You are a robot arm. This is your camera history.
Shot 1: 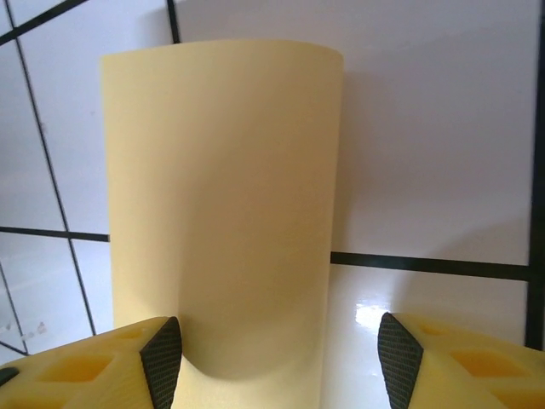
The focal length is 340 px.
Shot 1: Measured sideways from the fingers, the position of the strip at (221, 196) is fifteen millimetres to the left.
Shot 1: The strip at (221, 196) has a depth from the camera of eighty-five millimetres.
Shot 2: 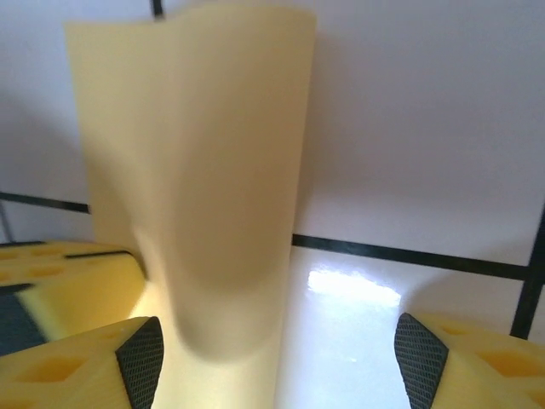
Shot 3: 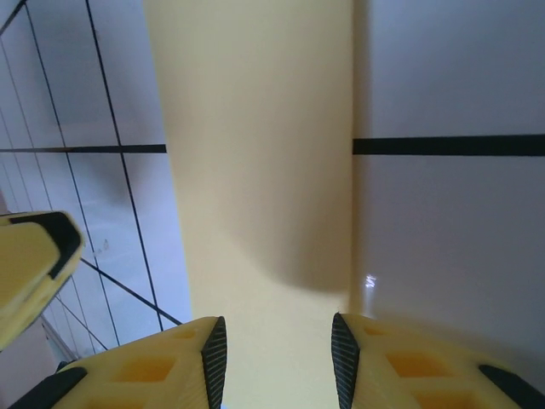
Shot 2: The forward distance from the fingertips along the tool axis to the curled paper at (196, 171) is twenty-nine millimetres.
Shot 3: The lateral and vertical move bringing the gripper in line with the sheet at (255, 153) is eight millimetres to the left and thirty-nine millimetres up.
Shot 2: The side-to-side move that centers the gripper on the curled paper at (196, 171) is twenty-five millimetres to the left.
